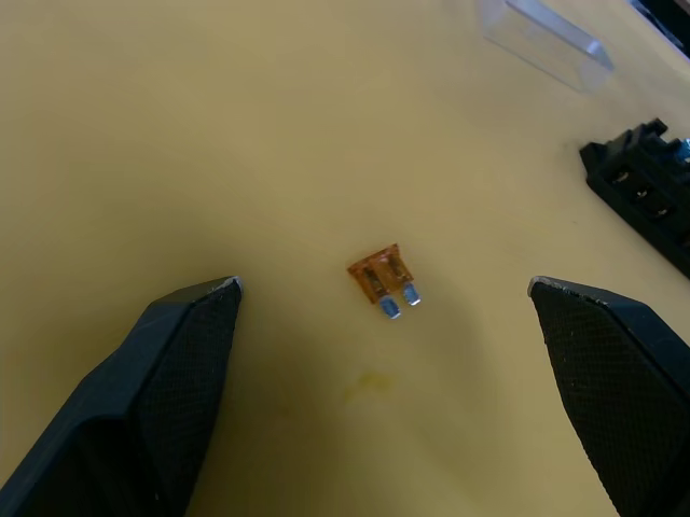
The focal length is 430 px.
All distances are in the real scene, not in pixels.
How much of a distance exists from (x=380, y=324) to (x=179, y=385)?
59mm

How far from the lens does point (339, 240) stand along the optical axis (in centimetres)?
12.1

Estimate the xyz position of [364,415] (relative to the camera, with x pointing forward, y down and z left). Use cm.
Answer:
(10.0, 3.8, -0.5)

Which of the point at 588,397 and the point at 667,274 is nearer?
the point at 588,397

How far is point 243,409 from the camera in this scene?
89 millimetres

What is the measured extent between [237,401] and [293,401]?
12 mm

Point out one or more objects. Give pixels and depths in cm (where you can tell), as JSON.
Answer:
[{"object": "single amber fuse", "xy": [382, 278], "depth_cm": 11.8}, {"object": "clear cover", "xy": [544, 43]}]

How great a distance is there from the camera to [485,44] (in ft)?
0.805

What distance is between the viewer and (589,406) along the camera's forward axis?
0.256 feet

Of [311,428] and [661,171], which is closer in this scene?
[311,428]

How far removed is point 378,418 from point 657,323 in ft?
0.199

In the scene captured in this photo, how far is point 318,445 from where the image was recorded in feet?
0.302

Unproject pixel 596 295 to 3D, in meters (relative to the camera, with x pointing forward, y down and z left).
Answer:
(0.079, 0.007, -0.048)

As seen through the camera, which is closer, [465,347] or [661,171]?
[465,347]

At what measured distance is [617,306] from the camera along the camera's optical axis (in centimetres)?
7.3

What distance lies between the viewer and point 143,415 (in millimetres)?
57

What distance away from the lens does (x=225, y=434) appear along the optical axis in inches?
3.39

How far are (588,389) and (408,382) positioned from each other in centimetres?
4.3
